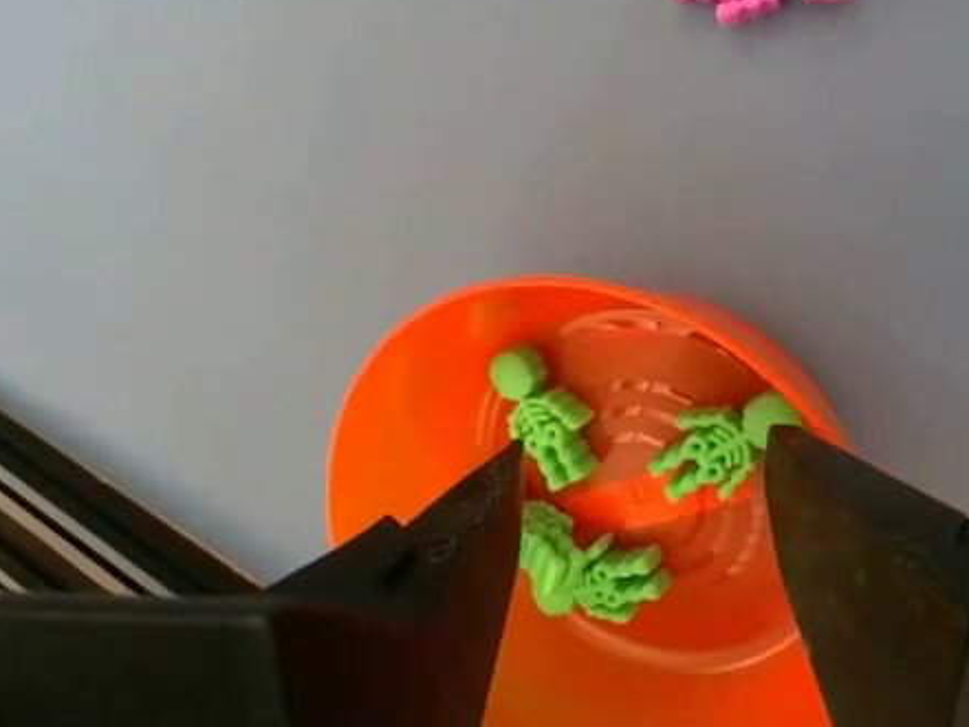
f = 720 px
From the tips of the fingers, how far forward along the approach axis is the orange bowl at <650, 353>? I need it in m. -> 0.054 m.
